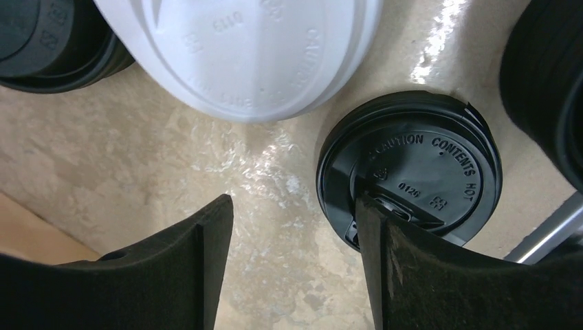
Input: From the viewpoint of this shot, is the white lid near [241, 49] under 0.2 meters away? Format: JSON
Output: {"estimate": true}
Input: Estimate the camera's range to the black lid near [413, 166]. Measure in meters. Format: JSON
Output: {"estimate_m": 0.138}
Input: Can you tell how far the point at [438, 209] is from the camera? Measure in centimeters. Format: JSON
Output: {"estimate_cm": 14.6}
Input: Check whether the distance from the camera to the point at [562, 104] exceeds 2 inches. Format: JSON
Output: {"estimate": true}
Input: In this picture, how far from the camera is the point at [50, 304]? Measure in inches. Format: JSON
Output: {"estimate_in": 1.7}
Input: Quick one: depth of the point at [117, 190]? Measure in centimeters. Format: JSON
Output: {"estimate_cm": 19.2}
